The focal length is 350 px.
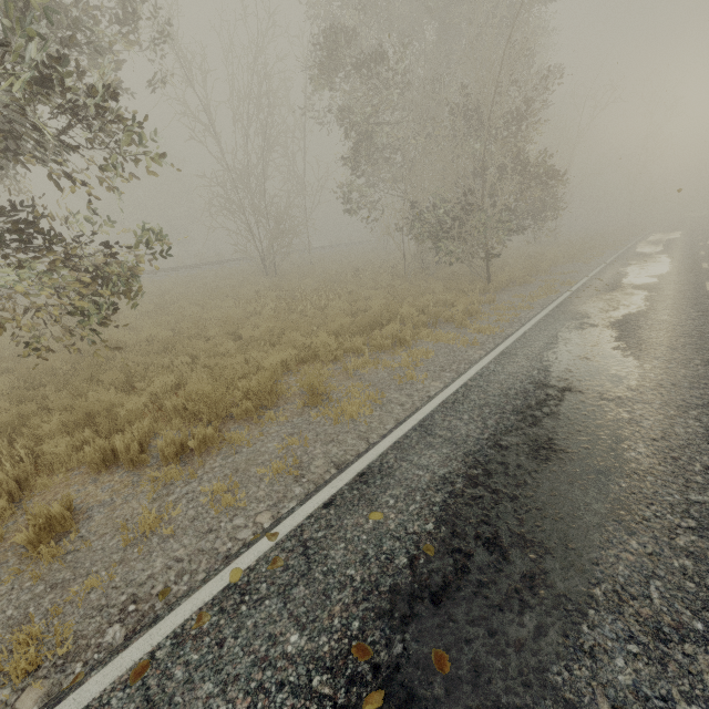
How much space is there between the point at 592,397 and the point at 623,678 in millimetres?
4003

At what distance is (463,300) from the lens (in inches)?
435

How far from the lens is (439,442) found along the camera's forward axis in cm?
469

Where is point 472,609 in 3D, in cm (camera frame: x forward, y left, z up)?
(262, -87, -189)

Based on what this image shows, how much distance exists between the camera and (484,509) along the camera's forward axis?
11.5 ft

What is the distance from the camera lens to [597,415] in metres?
4.88

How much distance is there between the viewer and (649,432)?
174 inches

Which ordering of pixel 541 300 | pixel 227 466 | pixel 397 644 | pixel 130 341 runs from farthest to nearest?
pixel 541 300
pixel 130 341
pixel 227 466
pixel 397 644

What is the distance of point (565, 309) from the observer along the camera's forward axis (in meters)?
10.4

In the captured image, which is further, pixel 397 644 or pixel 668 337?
pixel 668 337

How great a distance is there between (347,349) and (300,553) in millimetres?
5897

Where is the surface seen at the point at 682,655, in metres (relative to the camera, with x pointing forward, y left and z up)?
(2.24, -2.08, -1.90)

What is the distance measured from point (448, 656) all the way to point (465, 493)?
5.27 ft

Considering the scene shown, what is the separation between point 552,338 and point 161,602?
8349mm

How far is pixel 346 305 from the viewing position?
12.4m

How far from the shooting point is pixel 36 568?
3.54m

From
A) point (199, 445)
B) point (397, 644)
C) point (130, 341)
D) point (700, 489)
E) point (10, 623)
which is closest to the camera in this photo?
point (397, 644)

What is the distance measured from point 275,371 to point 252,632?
212 inches

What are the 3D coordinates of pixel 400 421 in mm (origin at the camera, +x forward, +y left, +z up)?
(5520, -716, -1044)

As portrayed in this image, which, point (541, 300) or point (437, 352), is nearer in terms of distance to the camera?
point (437, 352)

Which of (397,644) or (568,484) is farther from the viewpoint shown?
(568,484)

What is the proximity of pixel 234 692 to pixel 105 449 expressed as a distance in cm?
405
